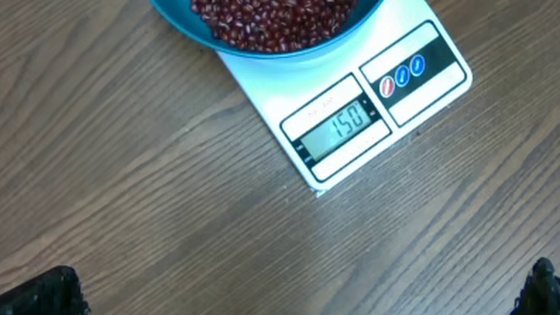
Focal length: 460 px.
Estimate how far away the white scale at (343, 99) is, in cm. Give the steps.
Actual size ≈ 15.3 cm
Opposite edges: (268, 126), (433, 13)
Apparent size = √((433 - 268)² + (126 - 13)²) = 200 px
Distance from the camera = focal length · actual size / apparent size = 460 · 15.3 / 200 = 35.2 cm
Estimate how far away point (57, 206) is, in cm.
34.9
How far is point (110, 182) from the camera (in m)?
0.35
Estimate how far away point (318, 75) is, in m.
0.34
